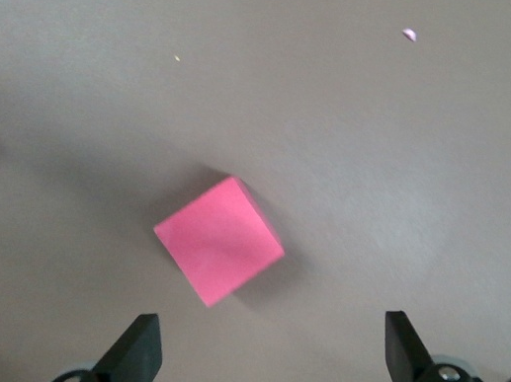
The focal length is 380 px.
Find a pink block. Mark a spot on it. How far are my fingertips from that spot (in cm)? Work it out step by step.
Where the fingertips would meet: at (273, 317), depth ≈ 16.4 cm
Pink block: at (220, 240), depth ≈ 23.7 cm
Forward = object depth - fingertip depth = 23.7 - 16.4 = 7.3 cm
Right of the fingertips ≈ -3.8 cm
Down from the fingertips ≈ -2.1 cm
Distance = √(forward² + right² + down²) = √(7.3² + (-3.8)² + (-2.1)²) = 8.5 cm
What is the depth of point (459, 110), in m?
0.316
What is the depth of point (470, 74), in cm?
31.7
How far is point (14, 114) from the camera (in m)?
0.280
